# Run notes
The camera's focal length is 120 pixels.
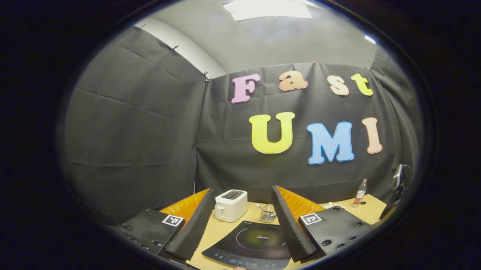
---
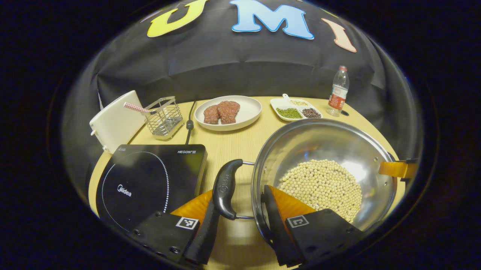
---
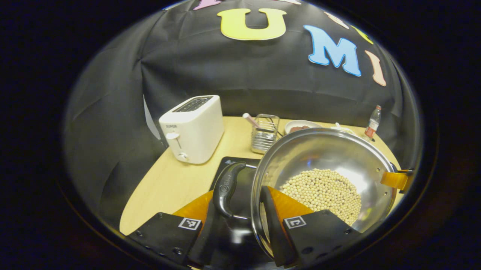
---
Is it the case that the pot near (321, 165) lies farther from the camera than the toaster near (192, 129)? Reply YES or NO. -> NO
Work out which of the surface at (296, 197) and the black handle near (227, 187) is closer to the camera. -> Going with the black handle near (227, 187).
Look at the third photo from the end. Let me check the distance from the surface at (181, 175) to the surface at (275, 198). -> I get 90.2 centimeters.
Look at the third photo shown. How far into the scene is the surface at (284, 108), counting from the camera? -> It's about 54.0 centimeters away.
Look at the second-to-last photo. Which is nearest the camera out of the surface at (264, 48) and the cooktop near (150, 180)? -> Looks like the cooktop near (150, 180).
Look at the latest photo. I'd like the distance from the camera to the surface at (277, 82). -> Somewhere near 46.1 centimeters.
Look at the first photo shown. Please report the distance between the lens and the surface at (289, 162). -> Maybe 75.3 centimeters.
